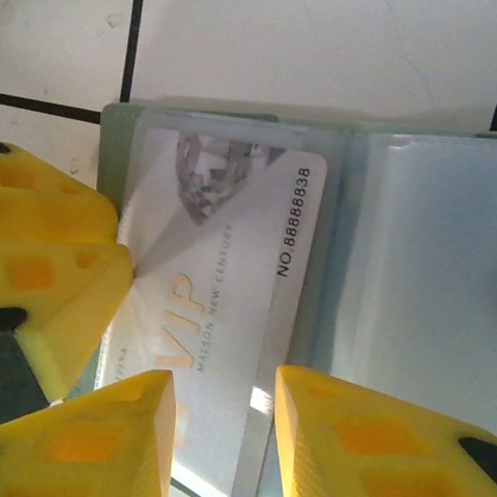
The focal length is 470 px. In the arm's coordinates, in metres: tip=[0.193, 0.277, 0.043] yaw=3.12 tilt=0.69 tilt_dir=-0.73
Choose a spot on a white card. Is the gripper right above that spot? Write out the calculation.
White card: at (225, 250)
Where the gripper would land: (269, 361)
Gap right in the image ~ -0.012 m
Gap up in the image ~ 0.026 m
Image right, in the arm's axes = (cos(yaw), sin(yaw)) = (cos(3.12), sin(3.12)) = (-1.000, 0.022)
Image up, in the arm's axes = (-sin(yaw), cos(yaw)) = (-0.022, -1.000)
Move = gap right * image right + gap up * image up = -0.012 * (-1.000, 0.022) + 0.026 * (-0.022, -1.000) = (0.011, -0.026) m
Target = tip + move = (0.193, 0.277) + (0.011, -0.026) = (0.204, 0.251) m
Distance to move = sqrt(0.011**2 + (-0.026)**2) = 0.028 m
Lined up (within 0.02 m)? 0.028 >= 0.02, so no
